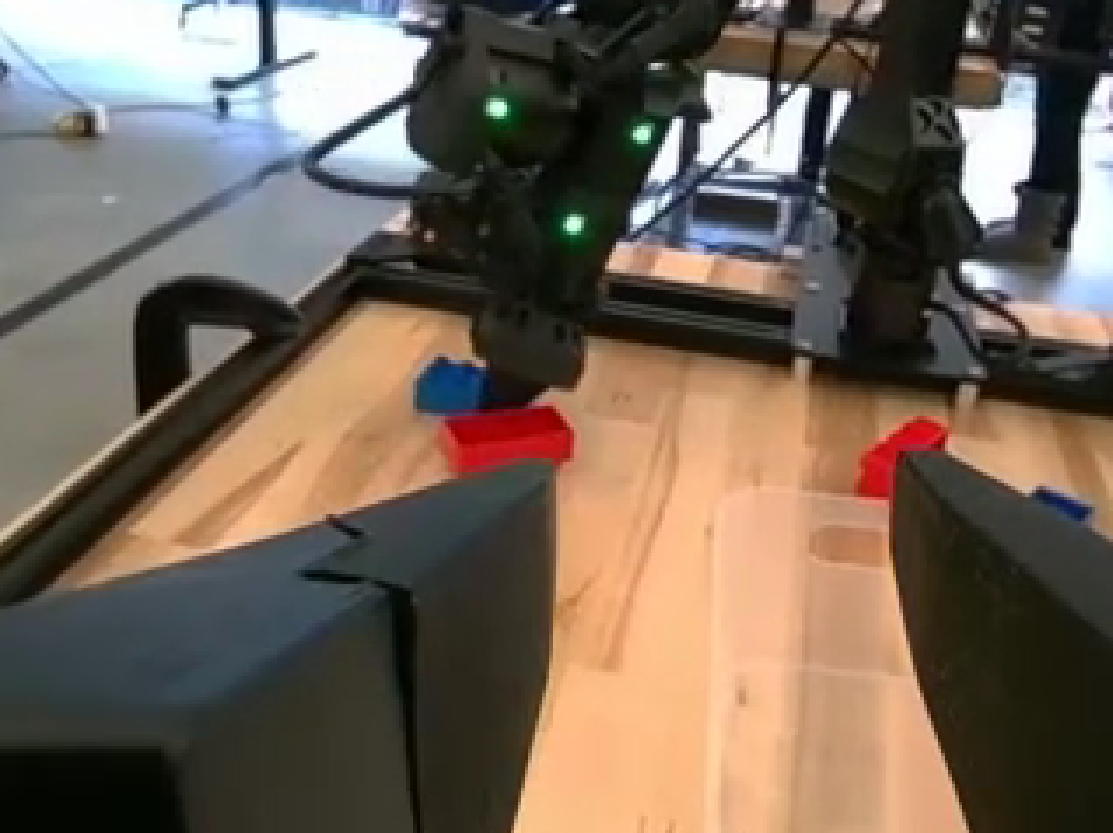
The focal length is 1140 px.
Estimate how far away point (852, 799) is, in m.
0.43
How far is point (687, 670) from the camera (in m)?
0.49
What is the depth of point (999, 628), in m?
0.08
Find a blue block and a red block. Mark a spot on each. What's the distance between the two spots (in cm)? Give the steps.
Blue block: pixel (449, 386), depth: about 66.0 cm
Red block: pixel (544, 432), depth: about 61.9 cm
Offset in the image plane: about 6.2 cm
Depth offset = 66.0 - 61.9 = 4.1 cm
Straight-line distance = sqrt(offset in the image plane^2 + depth offset^2) = sqrt(6.2^2 + 4.1^2) = 7.4 cm
